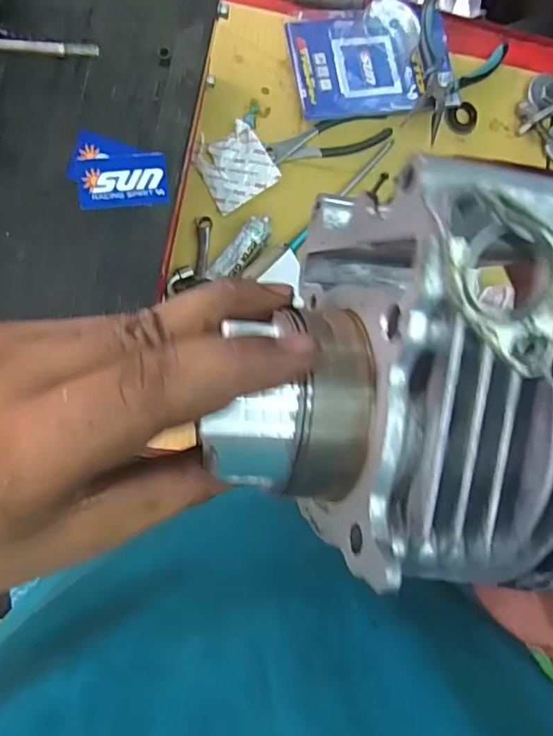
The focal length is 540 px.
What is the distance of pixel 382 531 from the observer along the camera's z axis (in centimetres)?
14.9

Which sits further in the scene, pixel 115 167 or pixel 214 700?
pixel 115 167

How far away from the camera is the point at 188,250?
2.034 feet

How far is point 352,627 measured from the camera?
0.691 ft

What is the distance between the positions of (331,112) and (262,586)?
1.917 ft

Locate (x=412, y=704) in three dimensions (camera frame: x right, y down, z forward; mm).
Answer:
(45, 112, 185)

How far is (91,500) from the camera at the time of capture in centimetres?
16.5

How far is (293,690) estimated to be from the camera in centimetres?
18.8

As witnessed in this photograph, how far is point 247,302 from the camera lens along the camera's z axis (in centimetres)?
16.5

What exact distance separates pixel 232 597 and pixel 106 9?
18.90 inches

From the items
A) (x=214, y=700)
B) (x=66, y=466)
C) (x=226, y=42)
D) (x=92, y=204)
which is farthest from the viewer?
(x=226, y=42)

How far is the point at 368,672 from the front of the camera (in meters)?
0.196

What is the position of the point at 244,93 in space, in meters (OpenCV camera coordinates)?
(-0.039, -0.327, 0.640)

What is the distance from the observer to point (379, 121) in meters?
0.663

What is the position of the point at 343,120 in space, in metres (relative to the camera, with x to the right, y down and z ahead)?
(0.081, -0.300, 0.654)

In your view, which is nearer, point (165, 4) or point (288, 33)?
point (165, 4)

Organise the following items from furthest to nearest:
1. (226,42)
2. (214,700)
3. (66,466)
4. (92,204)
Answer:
1. (226,42)
2. (92,204)
3. (214,700)
4. (66,466)

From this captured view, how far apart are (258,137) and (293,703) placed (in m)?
0.580

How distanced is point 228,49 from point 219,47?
0.010 metres

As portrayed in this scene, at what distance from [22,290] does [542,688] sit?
42.2 centimetres

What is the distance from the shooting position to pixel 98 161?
0.450 m

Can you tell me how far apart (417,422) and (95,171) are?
0.399 meters

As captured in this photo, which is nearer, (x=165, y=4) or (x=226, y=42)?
(x=165, y=4)
